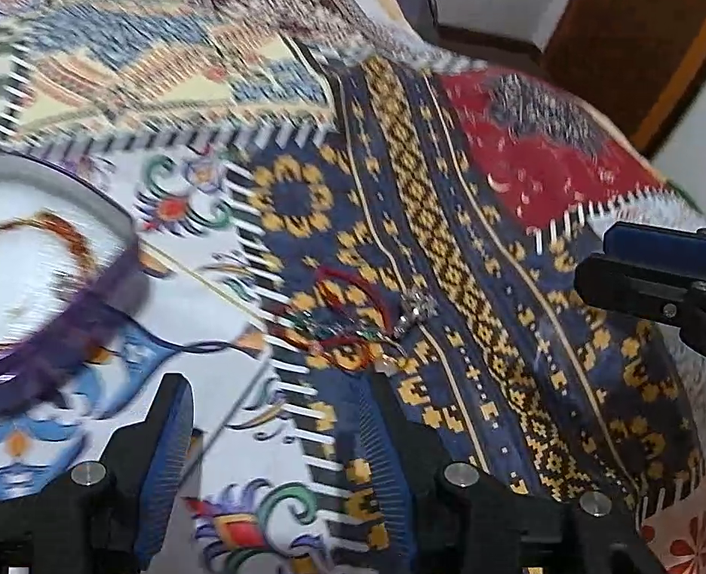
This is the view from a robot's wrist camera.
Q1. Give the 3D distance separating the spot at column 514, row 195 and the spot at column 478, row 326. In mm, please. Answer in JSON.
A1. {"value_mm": 94}

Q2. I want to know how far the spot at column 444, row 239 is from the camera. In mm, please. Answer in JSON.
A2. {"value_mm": 246}

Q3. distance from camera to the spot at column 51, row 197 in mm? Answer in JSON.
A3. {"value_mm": 145}

